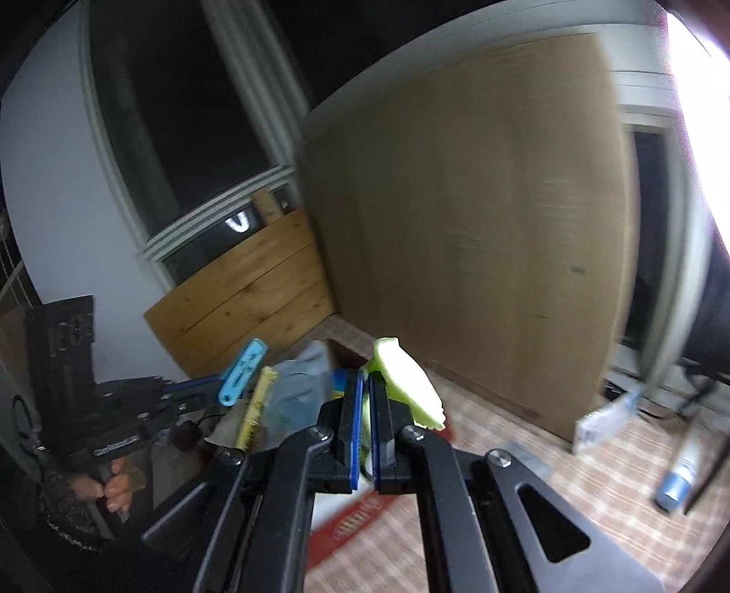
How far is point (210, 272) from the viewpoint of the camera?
20.64 inches

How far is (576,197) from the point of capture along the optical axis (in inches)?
6.46

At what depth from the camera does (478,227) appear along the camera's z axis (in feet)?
0.857

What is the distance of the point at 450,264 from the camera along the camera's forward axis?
1.038 ft

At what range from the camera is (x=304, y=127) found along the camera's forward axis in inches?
18.74

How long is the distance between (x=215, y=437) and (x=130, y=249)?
472 mm

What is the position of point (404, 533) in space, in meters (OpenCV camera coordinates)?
(0.043, 0.254, 0.230)

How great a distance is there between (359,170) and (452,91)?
20.2 cm

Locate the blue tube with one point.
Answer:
[679,475]

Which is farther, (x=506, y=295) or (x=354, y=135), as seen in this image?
(x=354, y=135)

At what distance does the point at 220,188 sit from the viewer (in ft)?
1.847

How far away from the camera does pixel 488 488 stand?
5.8cm

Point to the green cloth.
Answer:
[408,383]

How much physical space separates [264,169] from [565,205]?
0.643 meters

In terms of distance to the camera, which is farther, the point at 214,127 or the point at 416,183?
the point at 214,127

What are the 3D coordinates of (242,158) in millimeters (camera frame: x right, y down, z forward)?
(-302, -356, 573)

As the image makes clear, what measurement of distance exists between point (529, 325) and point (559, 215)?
4.55 inches

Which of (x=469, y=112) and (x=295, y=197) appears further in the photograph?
(x=295, y=197)

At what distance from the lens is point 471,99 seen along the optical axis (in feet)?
0.652
